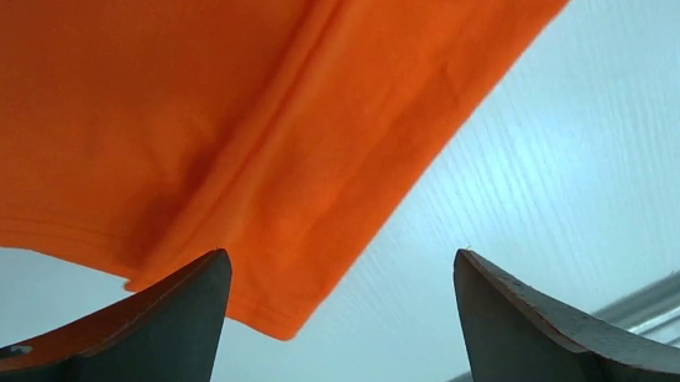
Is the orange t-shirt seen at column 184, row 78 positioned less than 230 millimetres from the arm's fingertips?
yep

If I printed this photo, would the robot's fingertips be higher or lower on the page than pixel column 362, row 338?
higher

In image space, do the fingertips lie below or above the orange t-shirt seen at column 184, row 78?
below

